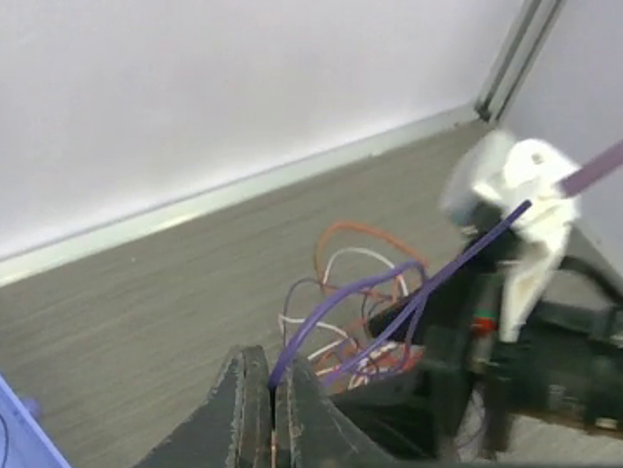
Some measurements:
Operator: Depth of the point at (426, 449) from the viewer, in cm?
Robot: Approximately 32 centimetres.
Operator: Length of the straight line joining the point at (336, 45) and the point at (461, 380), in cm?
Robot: It comes to 43 centimetres.
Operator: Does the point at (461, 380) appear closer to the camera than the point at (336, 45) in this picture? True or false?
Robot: True
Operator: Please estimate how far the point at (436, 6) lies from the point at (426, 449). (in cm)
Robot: My estimate is 48 centimetres.
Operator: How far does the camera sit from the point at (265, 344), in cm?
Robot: Maybe 59 centimetres.
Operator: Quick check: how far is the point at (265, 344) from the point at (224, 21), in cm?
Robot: Somewhere around 27 centimetres.
